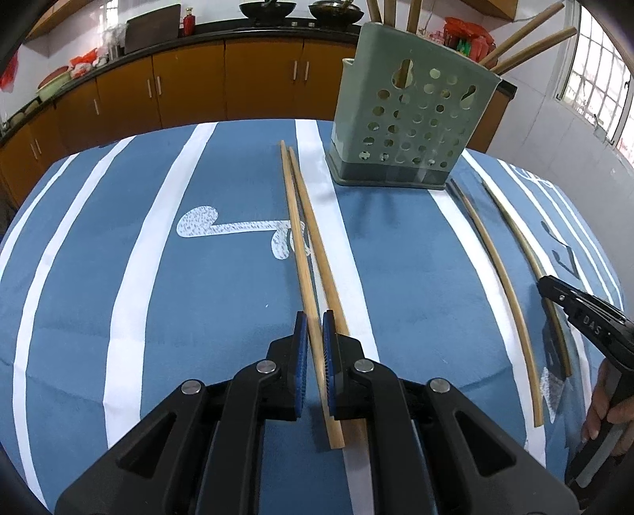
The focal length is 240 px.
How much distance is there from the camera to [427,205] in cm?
21.1

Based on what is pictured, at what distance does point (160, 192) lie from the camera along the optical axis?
0.591ft

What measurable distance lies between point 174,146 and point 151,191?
0.084m

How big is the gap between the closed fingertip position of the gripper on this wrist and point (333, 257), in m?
0.047

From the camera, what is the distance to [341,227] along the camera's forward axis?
0.583 ft

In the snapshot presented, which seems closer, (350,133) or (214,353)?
(214,353)

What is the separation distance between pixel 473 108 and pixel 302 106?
1203 millimetres

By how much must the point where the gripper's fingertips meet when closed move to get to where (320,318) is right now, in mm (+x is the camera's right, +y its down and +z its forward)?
(3, -1, 3)

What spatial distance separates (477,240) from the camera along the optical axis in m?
0.192

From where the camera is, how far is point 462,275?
0.539ft

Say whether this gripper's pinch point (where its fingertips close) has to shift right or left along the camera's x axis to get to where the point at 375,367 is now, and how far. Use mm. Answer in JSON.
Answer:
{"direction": "right", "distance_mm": 21}

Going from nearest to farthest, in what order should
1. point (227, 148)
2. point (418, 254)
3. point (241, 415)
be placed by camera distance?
point (241, 415)
point (418, 254)
point (227, 148)

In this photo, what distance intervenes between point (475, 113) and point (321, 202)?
16.6cm

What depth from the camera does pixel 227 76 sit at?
2.936 feet

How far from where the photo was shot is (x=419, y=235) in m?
0.184

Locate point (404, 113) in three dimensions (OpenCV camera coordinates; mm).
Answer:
(69, -111, 158)

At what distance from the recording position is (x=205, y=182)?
193 millimetres

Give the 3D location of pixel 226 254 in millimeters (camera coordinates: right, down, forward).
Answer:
(-58, -2, 151)

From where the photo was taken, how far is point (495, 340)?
13.3 cm

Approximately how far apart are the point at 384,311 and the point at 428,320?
31 mm

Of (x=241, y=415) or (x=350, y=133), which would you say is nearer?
(x=241, y=415)

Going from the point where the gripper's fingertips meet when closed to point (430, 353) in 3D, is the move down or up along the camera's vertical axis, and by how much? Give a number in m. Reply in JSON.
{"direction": "down", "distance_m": 0.022}

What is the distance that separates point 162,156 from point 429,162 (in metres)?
0.278

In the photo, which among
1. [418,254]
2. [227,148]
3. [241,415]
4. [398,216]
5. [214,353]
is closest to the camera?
[241,415]

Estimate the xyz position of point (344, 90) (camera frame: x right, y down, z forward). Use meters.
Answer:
(0.023, -0.136, 0.166)

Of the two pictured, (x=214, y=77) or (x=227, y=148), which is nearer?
(x=227, y=148)

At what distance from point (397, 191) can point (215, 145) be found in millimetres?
196
